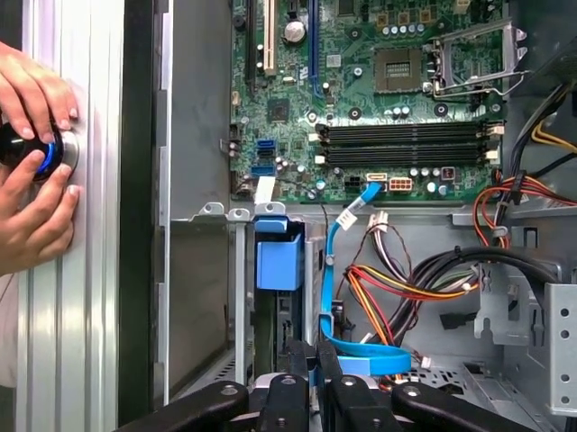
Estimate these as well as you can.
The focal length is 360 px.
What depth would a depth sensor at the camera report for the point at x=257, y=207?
Approximately 7.8 in.

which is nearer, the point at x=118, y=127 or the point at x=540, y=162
The point at x=540, y=162.

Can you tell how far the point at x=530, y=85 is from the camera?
Approximately 11.5 in.

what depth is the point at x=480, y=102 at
Approximately 11.9 in.

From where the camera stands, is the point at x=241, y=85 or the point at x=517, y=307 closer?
The point at x=517, y=307.

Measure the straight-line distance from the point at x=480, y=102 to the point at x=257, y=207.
Approximately 9.0 in.

